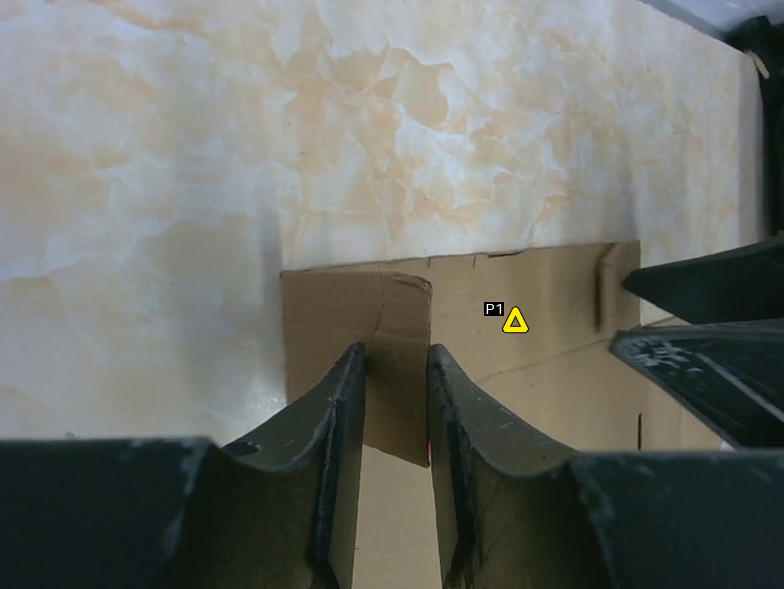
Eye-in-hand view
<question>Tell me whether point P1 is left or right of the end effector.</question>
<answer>right</answer>
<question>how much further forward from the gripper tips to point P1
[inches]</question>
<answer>2.6</answer>
